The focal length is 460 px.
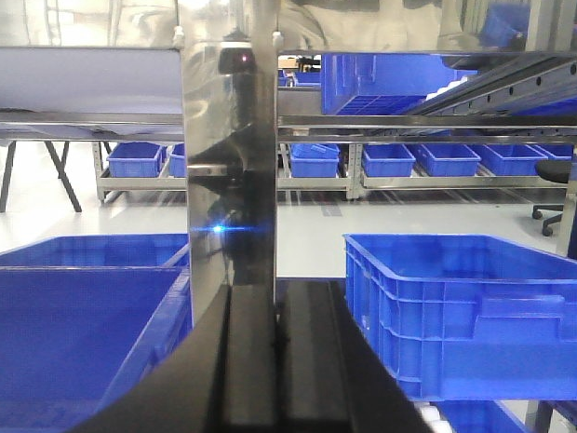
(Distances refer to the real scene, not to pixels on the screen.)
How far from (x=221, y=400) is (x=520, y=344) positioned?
0.606 metres

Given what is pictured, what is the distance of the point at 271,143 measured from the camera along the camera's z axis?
0.231m

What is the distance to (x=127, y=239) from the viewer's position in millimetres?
915

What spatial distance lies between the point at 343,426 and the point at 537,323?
0.601 m

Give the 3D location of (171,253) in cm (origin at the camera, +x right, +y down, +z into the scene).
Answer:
(-22.9, 7.3, 90.4)

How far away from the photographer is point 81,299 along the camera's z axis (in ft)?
1.777

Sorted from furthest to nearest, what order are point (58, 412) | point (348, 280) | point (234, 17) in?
point (348, 280) > point (58, 412) > point (234, 17)

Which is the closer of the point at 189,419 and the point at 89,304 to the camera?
the point at 189,419

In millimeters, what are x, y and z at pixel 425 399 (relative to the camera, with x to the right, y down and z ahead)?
(160, 213, 555)

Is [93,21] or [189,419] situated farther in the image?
[93,21]

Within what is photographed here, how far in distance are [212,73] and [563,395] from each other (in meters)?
0.619

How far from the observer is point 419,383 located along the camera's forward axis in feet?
1.955

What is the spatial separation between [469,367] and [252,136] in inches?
19.91

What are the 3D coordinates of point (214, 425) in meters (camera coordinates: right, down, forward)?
(-0.011, 0.031, 0.071)

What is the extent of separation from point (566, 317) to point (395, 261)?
22.0cm

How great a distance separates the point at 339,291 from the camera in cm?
11.2

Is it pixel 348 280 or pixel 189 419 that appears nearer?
pixel 189 419

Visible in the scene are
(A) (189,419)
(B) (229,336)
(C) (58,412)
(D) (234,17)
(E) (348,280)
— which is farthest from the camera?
(E) (348,280)

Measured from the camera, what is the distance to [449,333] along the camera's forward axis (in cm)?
58.9

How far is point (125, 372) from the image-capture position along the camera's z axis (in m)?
0.306

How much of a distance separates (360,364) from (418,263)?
67.4cm

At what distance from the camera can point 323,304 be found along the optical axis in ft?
0.341

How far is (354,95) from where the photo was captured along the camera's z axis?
2.054ft
